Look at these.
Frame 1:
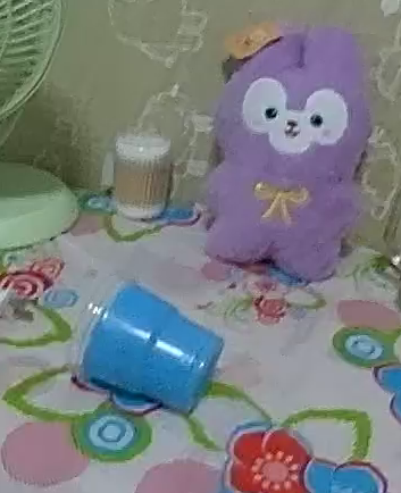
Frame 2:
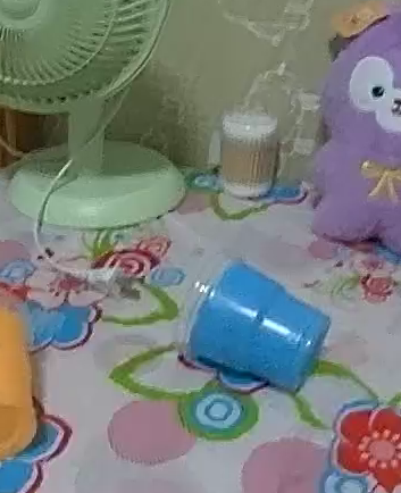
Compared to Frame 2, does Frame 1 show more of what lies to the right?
Yes
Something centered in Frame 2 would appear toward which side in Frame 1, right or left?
Left
